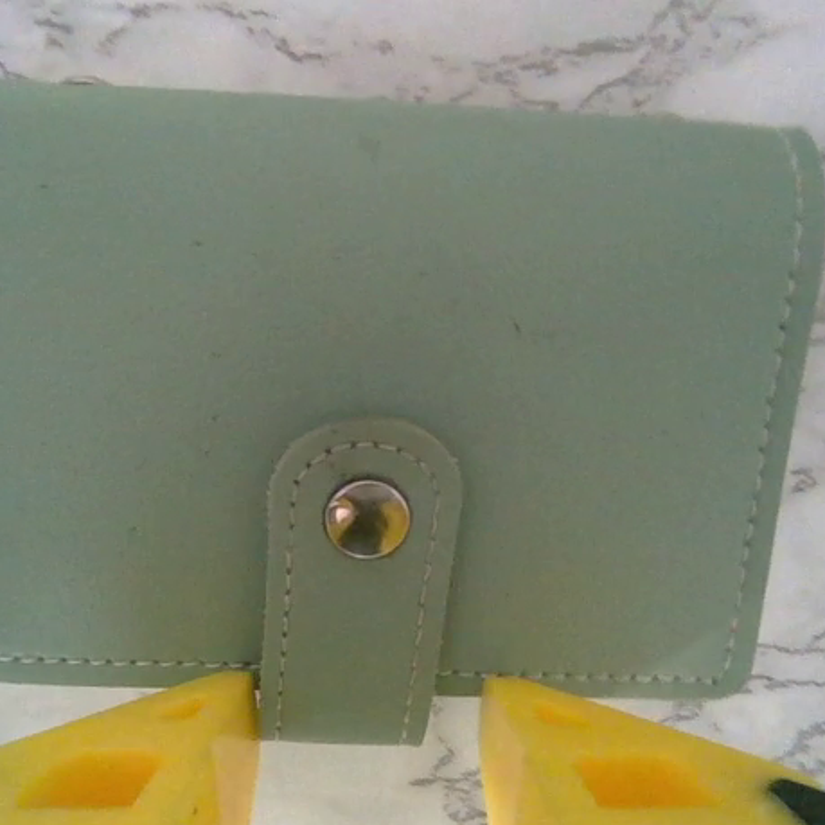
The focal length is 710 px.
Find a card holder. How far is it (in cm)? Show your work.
Pixel: (367, 342)
Endpoints: (341, 741), (378, 102)
Span in the image = √((378 - 341)² + (741 - 102)²) = 640 px
True span ≈ 7.6 cm
Depth = focal length · true span / span in the image = 710 · 7.6 / 640 = 8.4 cm
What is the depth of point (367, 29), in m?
0.097
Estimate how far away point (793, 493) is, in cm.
10.5
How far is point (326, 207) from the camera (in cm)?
7.6
